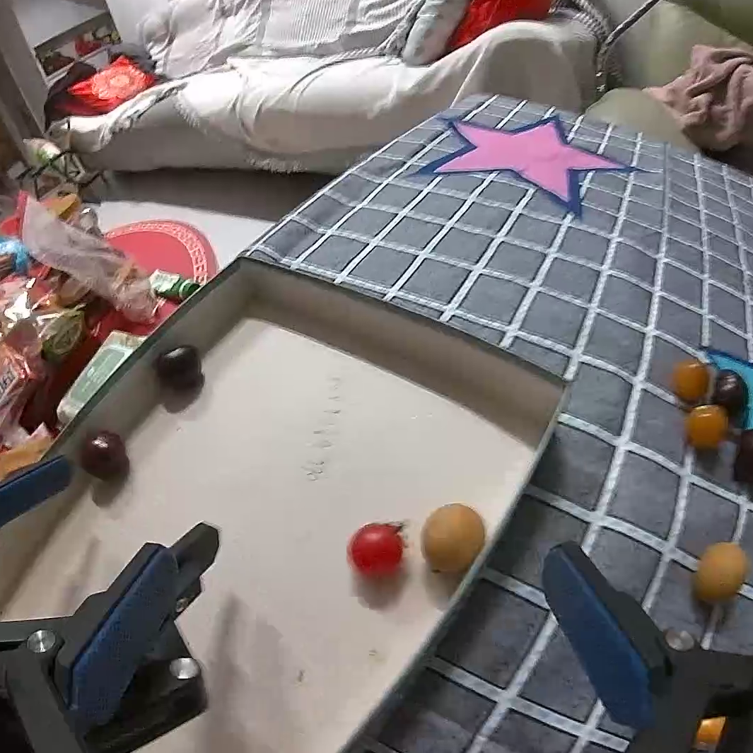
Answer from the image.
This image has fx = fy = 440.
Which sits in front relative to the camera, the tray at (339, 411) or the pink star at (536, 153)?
The tray.

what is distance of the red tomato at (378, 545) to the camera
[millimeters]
159 mm, roughly.

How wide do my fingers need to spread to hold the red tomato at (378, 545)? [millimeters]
21 mm wide.

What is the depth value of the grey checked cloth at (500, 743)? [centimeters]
Looks like 13 cm.

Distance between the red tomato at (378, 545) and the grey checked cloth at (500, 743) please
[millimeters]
Around 96 mm.

